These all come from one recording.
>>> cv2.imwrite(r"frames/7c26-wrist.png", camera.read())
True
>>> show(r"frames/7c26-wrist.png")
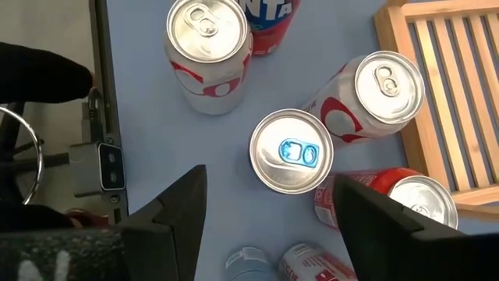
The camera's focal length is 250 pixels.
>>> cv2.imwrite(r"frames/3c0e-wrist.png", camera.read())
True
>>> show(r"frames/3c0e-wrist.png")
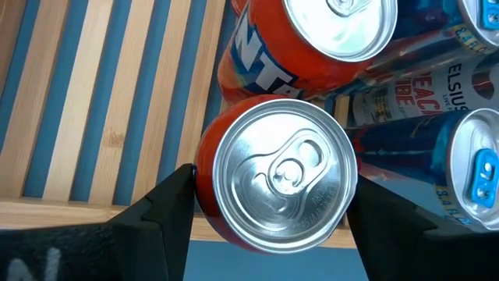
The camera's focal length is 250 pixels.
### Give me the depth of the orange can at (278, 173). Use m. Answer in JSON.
{"value_m": 0.085}

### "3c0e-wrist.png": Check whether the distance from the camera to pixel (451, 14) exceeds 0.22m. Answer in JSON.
{"value": false}

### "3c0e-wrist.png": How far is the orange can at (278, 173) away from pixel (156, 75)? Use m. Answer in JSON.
{"value_m": 0.142}

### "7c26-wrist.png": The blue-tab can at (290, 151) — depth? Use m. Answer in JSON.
{"value_m": 0.153}

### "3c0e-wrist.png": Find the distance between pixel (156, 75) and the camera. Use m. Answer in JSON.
{"value_m": 0.186}

